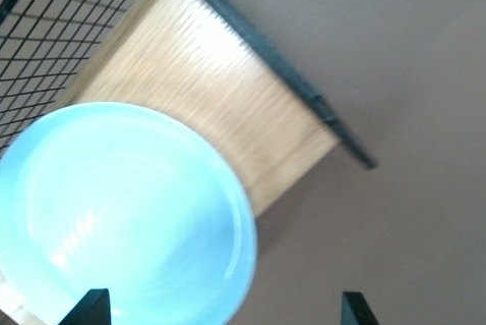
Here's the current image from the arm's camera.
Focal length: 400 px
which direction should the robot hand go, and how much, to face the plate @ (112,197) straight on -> 8.8 cm left; 2.0 cm up
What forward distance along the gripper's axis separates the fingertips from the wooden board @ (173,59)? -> 10.1 cm
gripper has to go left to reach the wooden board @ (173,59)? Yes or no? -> yes
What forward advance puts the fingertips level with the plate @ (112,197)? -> 11.4 cm
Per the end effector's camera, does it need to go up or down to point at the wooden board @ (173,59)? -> up
